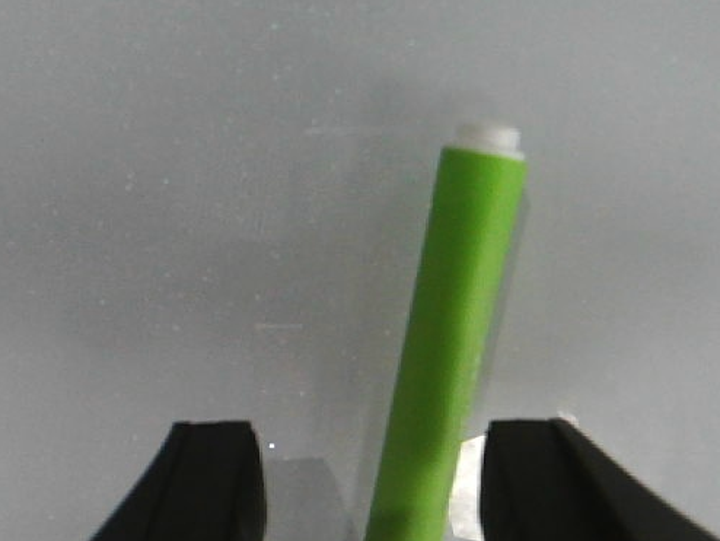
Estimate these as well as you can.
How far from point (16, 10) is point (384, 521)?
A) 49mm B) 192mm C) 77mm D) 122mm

D)

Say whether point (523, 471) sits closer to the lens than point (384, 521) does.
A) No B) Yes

B)

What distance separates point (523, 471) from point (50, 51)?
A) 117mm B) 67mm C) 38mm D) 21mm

A)

